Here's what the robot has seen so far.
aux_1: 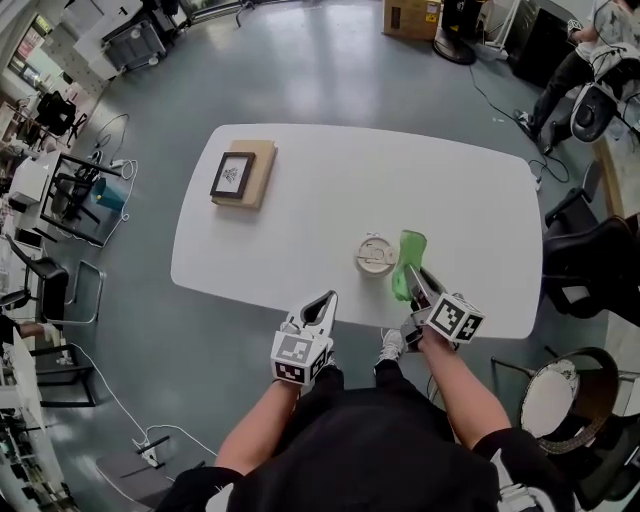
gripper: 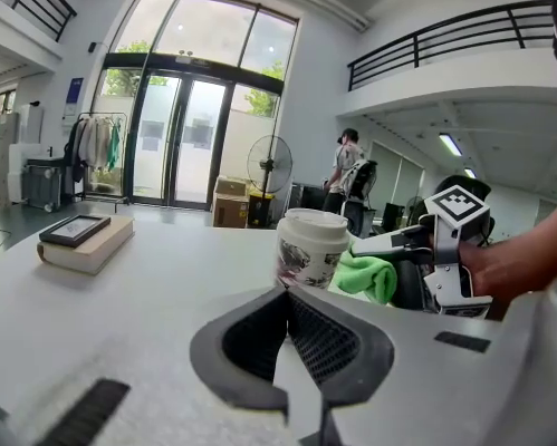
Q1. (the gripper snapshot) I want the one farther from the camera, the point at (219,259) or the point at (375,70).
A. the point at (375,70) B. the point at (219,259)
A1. A

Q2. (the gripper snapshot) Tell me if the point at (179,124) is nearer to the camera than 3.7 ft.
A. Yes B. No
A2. B

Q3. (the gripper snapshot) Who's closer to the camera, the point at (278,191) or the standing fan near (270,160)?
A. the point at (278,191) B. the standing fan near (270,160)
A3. B

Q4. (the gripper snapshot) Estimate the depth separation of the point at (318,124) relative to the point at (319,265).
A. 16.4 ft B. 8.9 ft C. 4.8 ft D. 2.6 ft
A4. B

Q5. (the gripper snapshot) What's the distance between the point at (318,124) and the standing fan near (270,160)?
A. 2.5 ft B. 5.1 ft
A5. B

